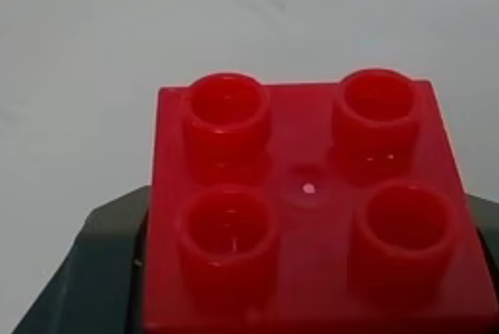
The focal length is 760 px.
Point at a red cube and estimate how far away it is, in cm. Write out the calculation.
Location: (320, 306)
Endpoints: (144, 282), (487, 274)
Apparent size = √((487 − 144)² + (282 − 274)²) = 343 px
Physical size ≈ 3.0 cm
Distance from the camera = focal length × physical size / apparent size = 760 × 3.0 / 343 = 6.6 cm
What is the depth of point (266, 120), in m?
0.07
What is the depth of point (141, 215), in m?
0.08
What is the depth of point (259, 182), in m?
0.07
